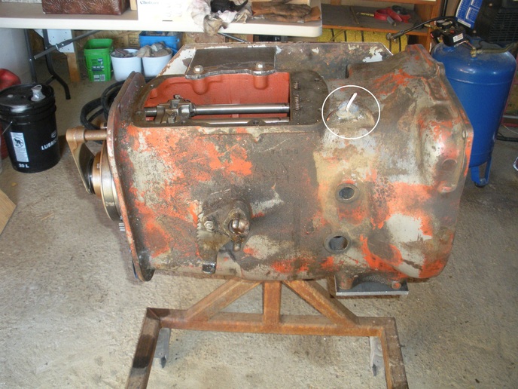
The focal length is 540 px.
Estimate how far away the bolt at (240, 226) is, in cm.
116.0
